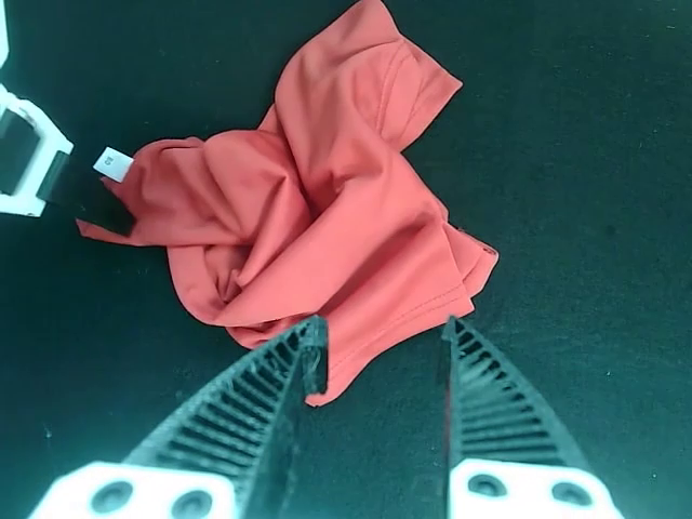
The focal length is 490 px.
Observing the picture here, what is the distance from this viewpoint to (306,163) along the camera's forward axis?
11.01 inches

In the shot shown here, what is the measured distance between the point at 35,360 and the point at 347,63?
244mm

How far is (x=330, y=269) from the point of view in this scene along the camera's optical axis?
26.7 centimetres

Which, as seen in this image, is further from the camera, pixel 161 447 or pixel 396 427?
pixel 396 427

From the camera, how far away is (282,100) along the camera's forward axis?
295mm

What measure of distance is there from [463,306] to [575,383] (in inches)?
3.42

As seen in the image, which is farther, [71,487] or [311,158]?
[311,158]

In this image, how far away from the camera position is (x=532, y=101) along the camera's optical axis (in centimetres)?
33.9

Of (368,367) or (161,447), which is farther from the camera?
(368,367)

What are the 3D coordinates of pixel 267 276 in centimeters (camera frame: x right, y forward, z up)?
(-4.6, 25.5, -0.9)

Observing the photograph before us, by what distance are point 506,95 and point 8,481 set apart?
381mm

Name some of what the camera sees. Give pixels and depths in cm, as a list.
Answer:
- small white tag [114, 163]: 29.1 cm

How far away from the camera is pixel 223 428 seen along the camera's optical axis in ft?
0.300

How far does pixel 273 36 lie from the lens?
329mm

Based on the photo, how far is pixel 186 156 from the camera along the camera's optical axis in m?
0.271

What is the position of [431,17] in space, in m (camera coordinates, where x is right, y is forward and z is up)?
(0.053, 0.344, 0.170)

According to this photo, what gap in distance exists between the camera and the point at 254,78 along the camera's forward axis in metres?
0.322

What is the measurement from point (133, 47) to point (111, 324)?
0.588 ft
